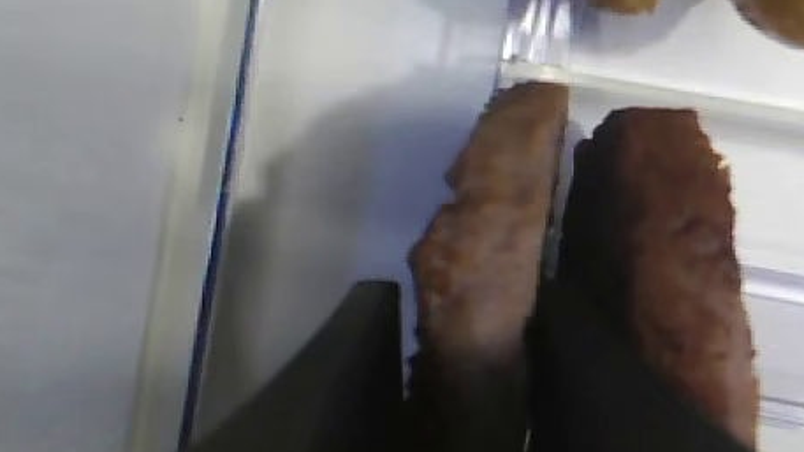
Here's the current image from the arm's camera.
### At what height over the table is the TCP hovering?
7.7 centimeters

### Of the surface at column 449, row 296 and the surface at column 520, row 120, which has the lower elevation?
the surface at column 520, row 120

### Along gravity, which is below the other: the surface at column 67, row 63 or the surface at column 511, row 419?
the surface at column 67, row 63

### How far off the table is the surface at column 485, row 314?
9.3 centimeters

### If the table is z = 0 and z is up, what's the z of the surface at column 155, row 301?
0.0 centimeters

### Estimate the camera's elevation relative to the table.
19.7 centimeters

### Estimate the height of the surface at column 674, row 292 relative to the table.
8.4 centimeters

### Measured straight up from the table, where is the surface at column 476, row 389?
9.5 centimeters

